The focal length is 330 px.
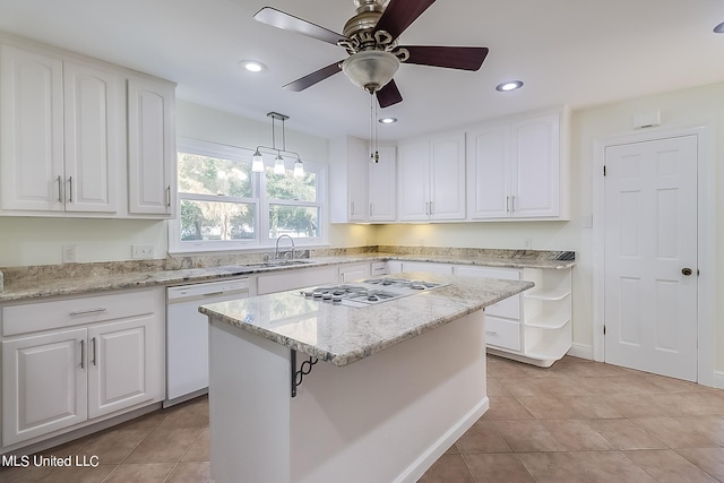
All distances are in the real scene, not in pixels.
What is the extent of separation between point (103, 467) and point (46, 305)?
3.08 ft

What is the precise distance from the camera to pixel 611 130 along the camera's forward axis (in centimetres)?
309

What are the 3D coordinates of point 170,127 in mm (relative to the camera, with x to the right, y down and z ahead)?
(-1485, -885, 2592)

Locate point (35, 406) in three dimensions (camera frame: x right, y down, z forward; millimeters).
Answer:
(-1812, 917, 1858)

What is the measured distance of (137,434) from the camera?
6.89ft

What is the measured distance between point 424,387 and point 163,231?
8.01ft

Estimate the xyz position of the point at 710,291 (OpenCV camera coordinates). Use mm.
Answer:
(2782, 397, 2668)

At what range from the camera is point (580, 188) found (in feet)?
10.7

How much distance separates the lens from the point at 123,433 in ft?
6.93

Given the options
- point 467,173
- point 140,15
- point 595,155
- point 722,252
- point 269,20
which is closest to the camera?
point 269,20

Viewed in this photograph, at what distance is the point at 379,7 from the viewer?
140cm

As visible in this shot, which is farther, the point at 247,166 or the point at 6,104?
the point at 247,166

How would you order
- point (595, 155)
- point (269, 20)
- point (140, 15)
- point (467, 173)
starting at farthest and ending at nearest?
point (467, 173) → point (595, 155) → point (140, 15) → point (269, 20)

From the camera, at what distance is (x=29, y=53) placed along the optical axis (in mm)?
2006

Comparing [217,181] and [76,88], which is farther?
[217,181]

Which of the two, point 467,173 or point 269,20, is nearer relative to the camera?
point 269,20

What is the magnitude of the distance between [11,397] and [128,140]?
1.68 m

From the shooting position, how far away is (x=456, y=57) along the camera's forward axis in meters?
1.53

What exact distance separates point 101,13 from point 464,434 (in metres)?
3.15

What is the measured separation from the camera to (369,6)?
1.39 meters

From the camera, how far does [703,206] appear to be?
267 cm

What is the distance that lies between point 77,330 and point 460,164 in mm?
3616

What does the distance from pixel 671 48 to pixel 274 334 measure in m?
2.91
